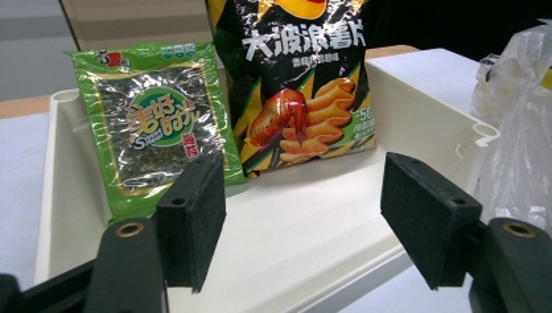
Estimate how far from the lens the spot at pixel (x=379, y=193) is. -> 26.7 cm
How far does the camera sit from the spot at pixel (x=328, y=106)? -> 24.2 cm
I want to know how far the spot at pixel (x=416, y=148) is from the spot at pixel (x=328, y=106). -> 10.7 cm
Which sits closer to the camera, the spot at pixel (x=498, y=104) or the spot at pixel (x=449, y=27), in this frame? -> The spot at pixel (x=498, y=104)
Depth reading at the spot at pixel (x=0, y=165)? -> 26.6 cm
